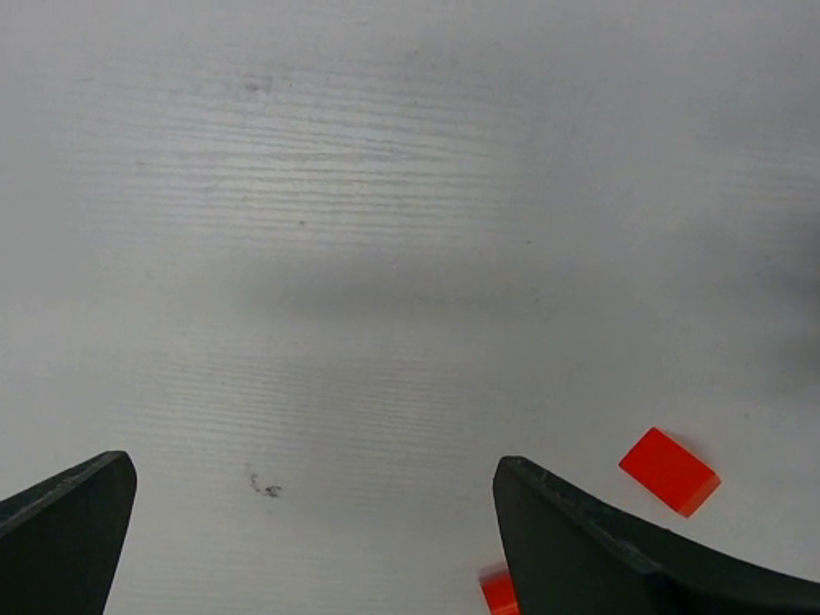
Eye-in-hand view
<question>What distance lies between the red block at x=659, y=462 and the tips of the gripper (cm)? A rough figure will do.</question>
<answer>22 centimetres</answer>
